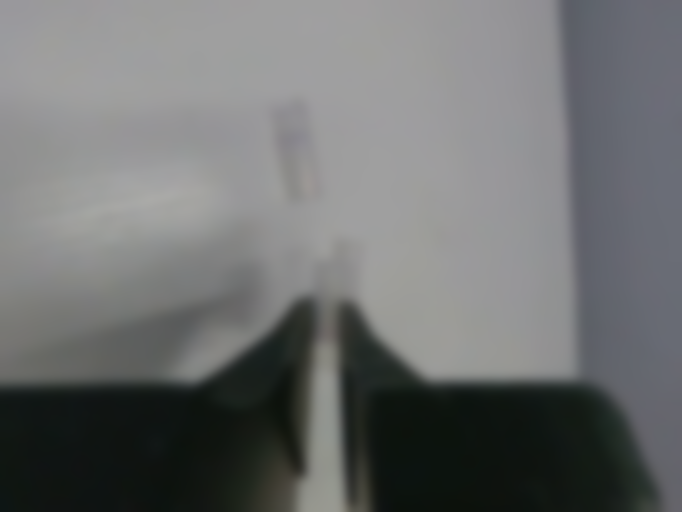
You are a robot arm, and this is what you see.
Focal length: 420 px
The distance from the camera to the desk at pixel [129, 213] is thirteen centimetres.
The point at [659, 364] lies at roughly forty-two centimetres from the camera.
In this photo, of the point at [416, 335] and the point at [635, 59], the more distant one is the point at [635, 59].
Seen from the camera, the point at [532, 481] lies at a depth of three centimetres.
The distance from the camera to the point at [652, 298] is forty-one centimetres.
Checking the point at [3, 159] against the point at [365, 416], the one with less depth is the point at [365, 416].
